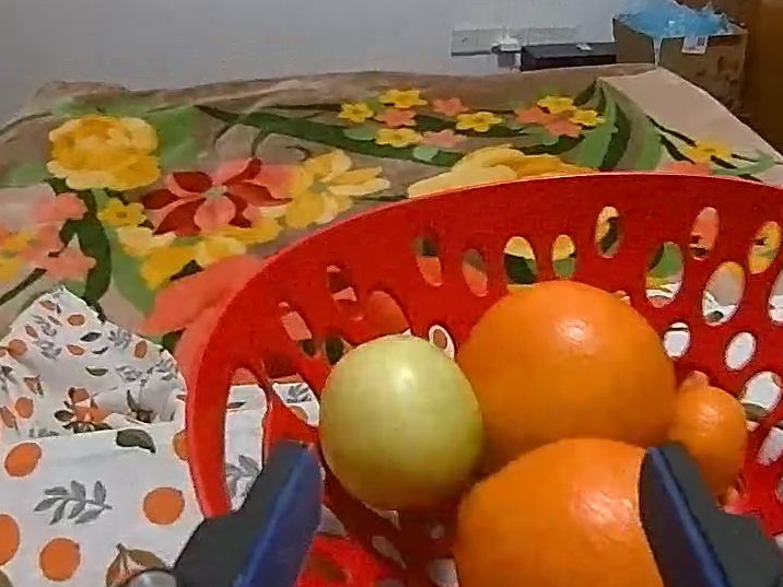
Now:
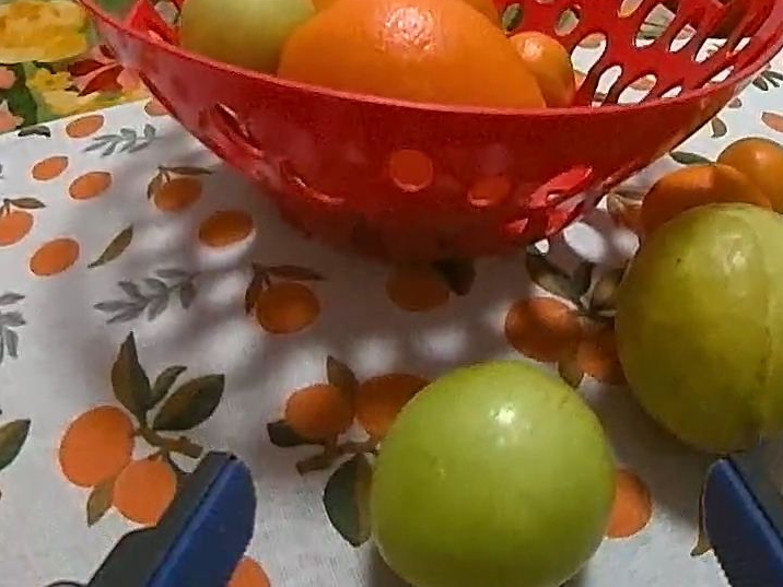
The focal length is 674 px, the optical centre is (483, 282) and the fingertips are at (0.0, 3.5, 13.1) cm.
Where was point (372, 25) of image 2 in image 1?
[566, 524]
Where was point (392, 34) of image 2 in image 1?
[590, 538]
